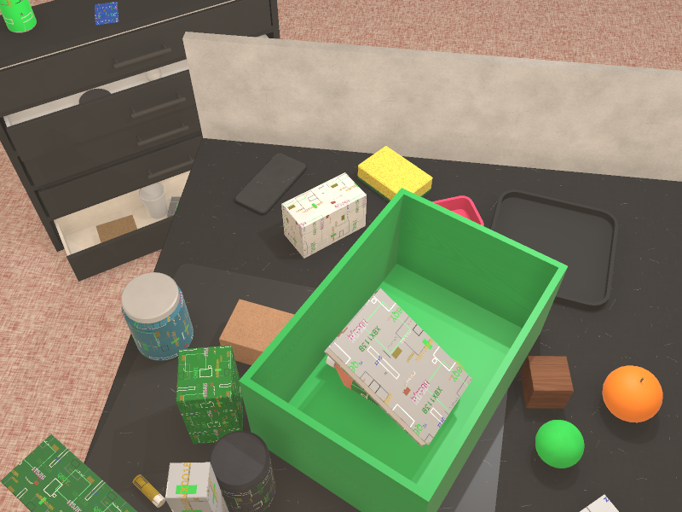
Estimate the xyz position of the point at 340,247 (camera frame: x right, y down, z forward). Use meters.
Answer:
(-0.001, -0.014, 1.193)

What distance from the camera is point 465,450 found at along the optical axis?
0.870 metres

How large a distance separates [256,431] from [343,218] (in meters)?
0.386

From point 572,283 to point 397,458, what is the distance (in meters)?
0.415

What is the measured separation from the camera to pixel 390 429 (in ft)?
3.245

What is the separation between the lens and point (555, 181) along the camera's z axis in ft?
4.221

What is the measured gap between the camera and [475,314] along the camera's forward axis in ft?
3.629

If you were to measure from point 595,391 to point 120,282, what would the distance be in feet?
4.576

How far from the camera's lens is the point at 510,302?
3.492ft

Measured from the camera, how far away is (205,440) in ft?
3.193

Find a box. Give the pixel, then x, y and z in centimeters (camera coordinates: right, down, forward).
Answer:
[324,214], at (-2.6, -6.6, 113.3)

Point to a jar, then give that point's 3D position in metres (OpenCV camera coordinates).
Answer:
(157, 316), at (-0.251, 0.082, 0.972)

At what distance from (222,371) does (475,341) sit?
1.293 feet

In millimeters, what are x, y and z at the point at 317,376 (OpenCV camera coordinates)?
(-34, 176, 1040)

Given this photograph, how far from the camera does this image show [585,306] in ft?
3.632

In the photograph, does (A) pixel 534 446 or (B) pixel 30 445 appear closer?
(A) pixel 534 446

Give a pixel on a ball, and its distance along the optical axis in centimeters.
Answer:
(559, 444), 91.8 centimeters

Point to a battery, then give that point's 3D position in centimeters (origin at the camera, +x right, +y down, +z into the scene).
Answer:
[148,491], at (-25.0, 30.6, 92.5)

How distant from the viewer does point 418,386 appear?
0.920m

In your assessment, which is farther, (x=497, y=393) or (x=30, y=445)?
(x=30, y=445)

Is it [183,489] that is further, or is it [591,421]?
[591,421]
